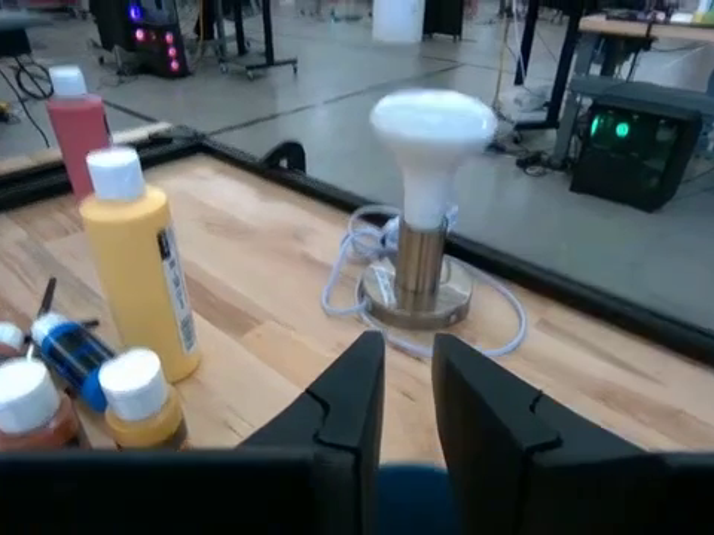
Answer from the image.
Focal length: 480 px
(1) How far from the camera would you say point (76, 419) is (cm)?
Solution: 24.3 centimetres
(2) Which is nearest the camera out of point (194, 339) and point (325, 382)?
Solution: point (325, 382)
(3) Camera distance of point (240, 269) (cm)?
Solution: 47.3 centimetres
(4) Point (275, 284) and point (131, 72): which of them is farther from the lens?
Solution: point (131, 72)
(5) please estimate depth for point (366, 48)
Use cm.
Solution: 597.3 centimetres
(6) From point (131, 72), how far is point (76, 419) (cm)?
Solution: 557.1 centimetres
